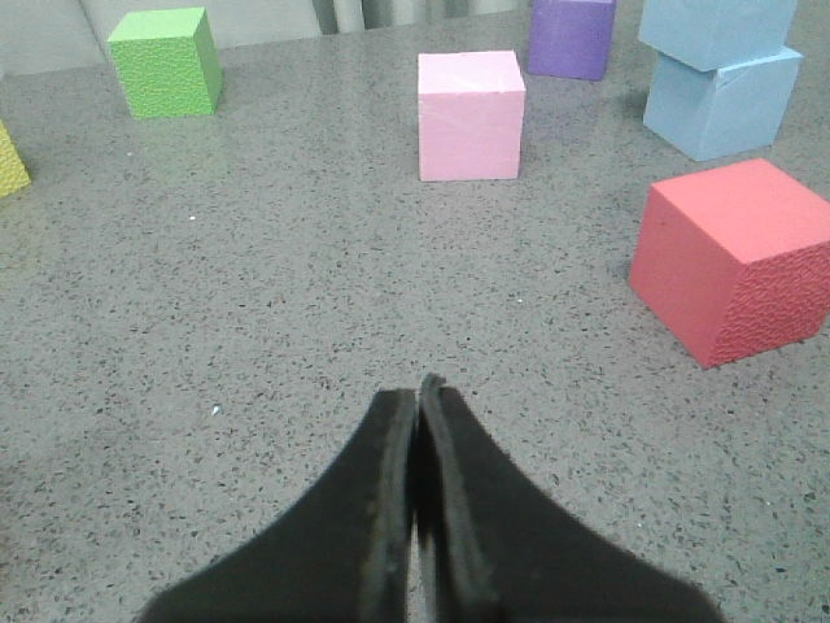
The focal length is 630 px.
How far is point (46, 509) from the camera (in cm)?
24.0
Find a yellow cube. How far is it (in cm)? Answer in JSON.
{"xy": [13, 171], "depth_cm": 40.7}
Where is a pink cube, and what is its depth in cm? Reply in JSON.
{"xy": [730, 266], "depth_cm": 25.0}
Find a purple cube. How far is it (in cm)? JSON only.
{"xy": [572, 31], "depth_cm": 49.4}
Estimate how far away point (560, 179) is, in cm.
40.2
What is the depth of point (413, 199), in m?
0.391
